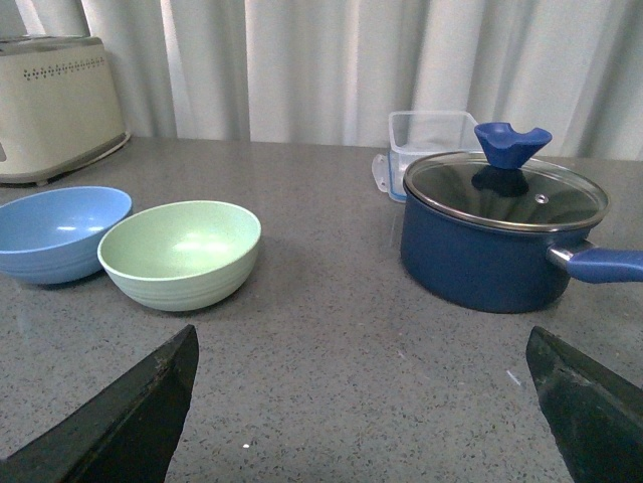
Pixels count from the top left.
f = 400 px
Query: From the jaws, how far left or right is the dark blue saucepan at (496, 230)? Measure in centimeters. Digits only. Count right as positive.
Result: +12.3
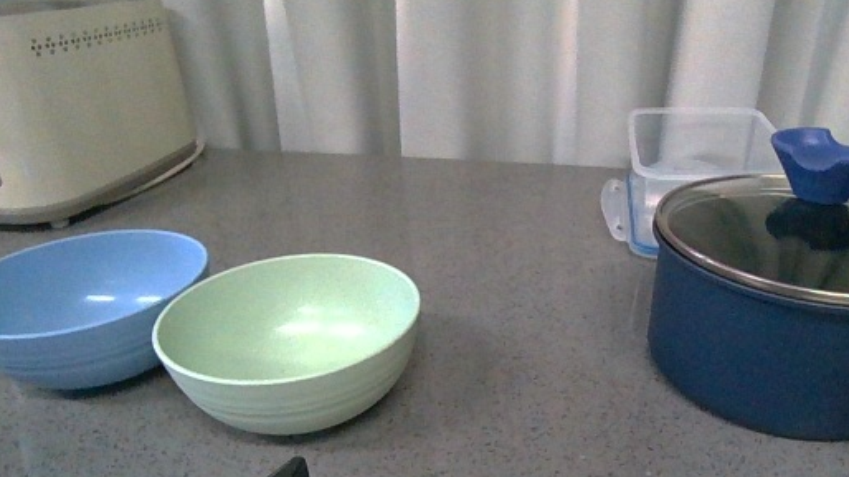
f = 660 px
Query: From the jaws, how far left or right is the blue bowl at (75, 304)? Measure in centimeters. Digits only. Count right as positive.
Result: -29.9
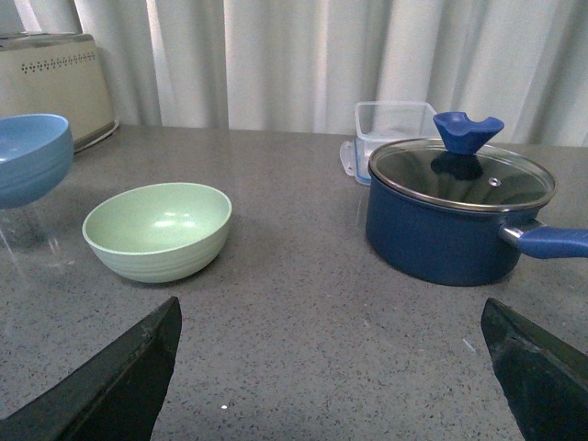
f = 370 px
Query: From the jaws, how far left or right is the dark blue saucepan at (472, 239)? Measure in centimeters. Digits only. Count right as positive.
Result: +14.6
